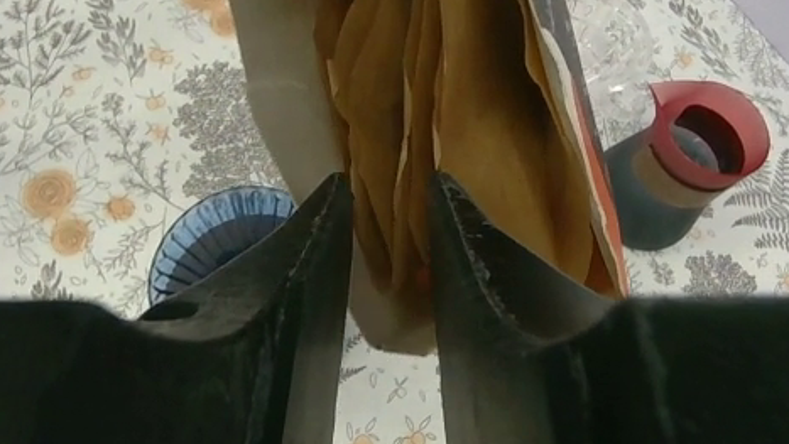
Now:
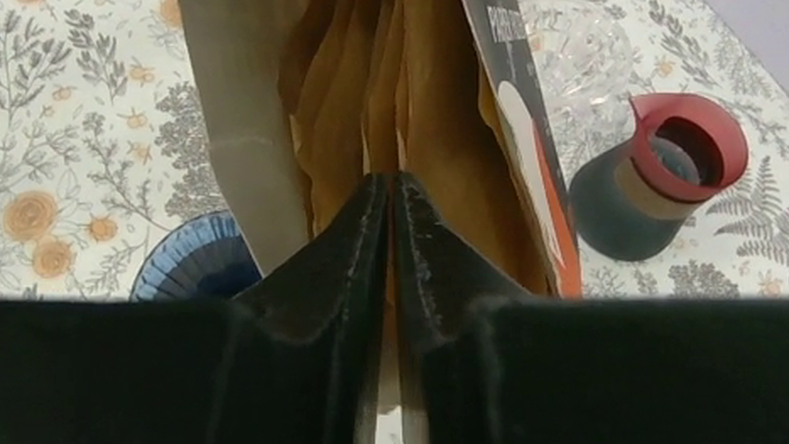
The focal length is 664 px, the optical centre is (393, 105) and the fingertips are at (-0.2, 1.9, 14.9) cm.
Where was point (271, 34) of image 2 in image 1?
out of view
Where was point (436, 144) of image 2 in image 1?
[469, 101]
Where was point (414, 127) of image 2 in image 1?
[448, 82]
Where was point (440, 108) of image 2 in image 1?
[472, 63]
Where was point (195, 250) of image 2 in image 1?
[214, 227]
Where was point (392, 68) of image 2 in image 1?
[431, 15]
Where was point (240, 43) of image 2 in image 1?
out of view
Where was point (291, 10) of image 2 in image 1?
out of view
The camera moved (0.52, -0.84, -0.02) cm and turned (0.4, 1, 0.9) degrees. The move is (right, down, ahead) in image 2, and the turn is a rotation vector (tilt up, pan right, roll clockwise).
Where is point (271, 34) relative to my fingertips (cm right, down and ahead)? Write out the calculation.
Same point in image 1: out of view, so can't triangulate
Depth by eye ≈ 18.3 cm
Right of the camera = (x − centre x) × depth / focal length = (271 − 393) × 18.3 / 664 = -3.4 cm
Down from the camera = (y − centre y) × depth / focal length = (34 − 105) × 18.3 / 664 = -2.0 cm
Offset = (right, down, depth) − fingertips = (-3.4, -2.0, 18.3) − (-0.2, 1.9, 14.9) = (-3.2, -3.9, 3.4) cm
Between the fingers? no
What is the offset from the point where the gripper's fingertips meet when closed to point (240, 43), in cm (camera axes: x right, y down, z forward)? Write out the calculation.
Same point in image 1: out of view, so can't triangulate
Depth by eye ≈ 17.3 cm
Right of the camera = (x − centre x) × depth / focal length = (240 − 393) × 17.3 / 664 = -4.0 cm
Down from the camera = (y − centre y) × depth / focal length = (43 − 105) × 17.3 / 664 = -1.6 cm
Offset = (right, down, depth) − fingertips = (-4.0, -1.6, 17.3) − (-0.2, 1.9, 14.9) = (-3.8, -3.5, 2.4) cm
Between the fingers? no
